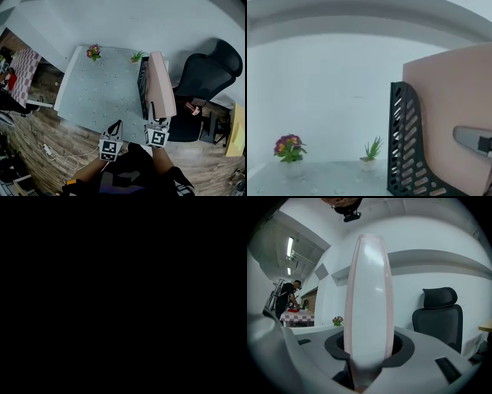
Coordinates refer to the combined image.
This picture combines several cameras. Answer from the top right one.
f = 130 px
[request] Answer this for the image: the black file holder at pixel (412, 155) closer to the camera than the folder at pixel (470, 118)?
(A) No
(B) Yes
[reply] A
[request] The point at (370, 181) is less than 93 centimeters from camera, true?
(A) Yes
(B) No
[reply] A
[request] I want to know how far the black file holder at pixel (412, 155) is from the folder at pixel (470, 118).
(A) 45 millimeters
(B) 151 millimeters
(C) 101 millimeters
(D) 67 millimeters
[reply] B
